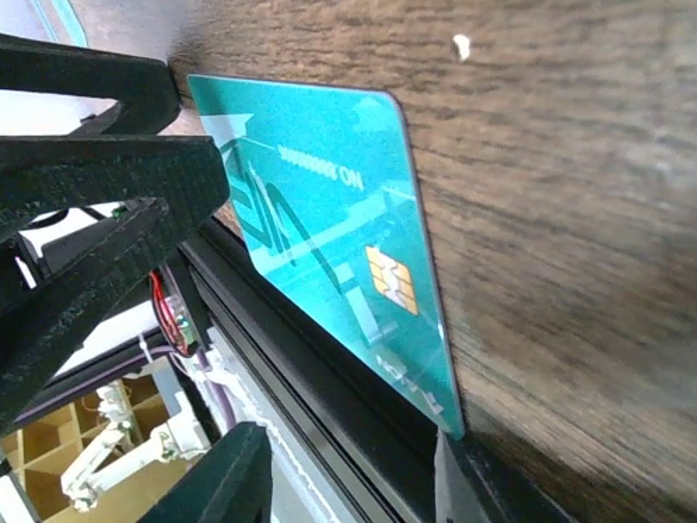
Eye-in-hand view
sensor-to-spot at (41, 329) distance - 11.0 centimetres.
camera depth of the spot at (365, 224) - 7.8 centimetres.
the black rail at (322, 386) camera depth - 15.9 centimetres.
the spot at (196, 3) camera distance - 10.1 centimetres.
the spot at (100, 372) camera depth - 69.8 centimetres.
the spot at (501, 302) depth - 5.9 centimetres.
